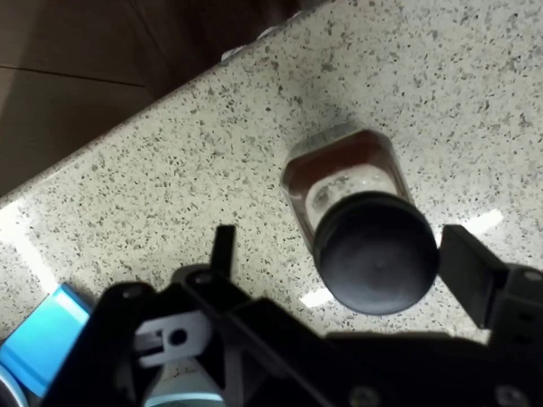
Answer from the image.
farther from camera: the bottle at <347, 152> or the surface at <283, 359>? The bottle at <347, 152>
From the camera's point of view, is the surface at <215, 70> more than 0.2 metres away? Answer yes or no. Yes
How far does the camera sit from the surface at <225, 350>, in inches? 3.9 inches
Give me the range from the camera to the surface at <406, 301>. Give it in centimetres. 13.7 centimetres
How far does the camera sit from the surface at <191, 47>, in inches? 44.1 inches
